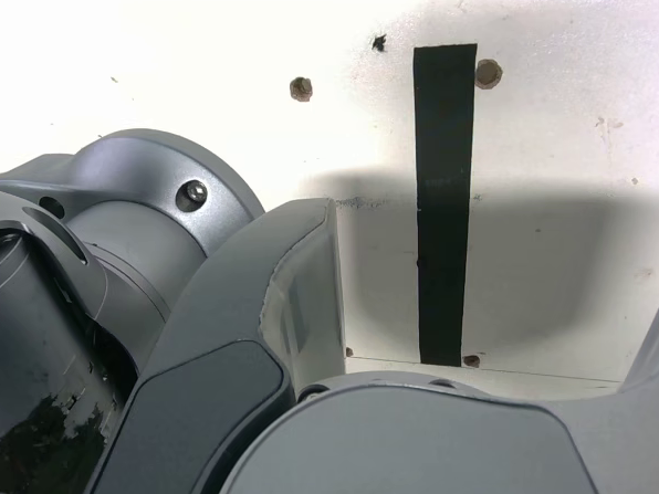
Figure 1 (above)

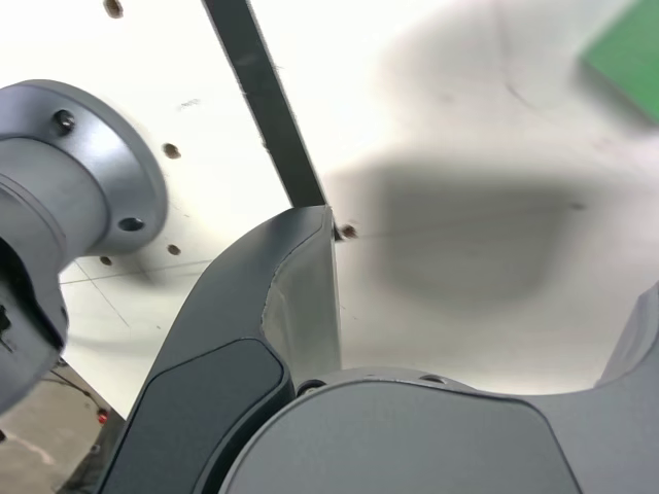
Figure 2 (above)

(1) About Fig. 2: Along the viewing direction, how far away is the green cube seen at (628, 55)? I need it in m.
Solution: Approximately 0.122 m.
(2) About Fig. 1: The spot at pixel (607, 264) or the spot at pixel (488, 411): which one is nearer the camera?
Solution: The spot at pixel (488, 411).
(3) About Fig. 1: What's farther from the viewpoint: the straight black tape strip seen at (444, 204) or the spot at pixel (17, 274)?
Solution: The straight black tape strip seen at (444, 204).
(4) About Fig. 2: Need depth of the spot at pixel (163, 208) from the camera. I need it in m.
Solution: Approximately 0.232 m.
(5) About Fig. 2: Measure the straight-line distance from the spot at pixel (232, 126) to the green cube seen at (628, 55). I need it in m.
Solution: Approximately 0.158 m.
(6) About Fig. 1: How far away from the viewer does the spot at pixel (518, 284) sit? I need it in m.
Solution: Approximately 0.183 m.
